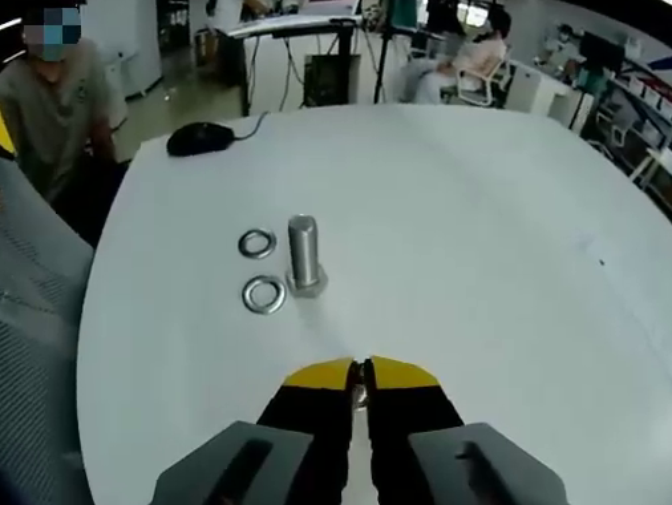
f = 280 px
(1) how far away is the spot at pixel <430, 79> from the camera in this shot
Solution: From the lens, the spot at pixel <430, 79> is about 1.57m away.
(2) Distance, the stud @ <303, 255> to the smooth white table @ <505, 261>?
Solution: Between the stud @ <303, 255> and the smooth white table @ <505, 261>, the distance is 0.20m.
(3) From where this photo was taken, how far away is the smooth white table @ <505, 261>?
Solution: From the viewpoint of this photo, the smooth white table @ <505, 261> is 0.25m away.
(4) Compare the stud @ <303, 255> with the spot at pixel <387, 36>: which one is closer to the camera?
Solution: In the depth comparison of the stud @ <303, 255> and the spot at pixel <387, 36>, the closer one is the stud @ <303, 255>.
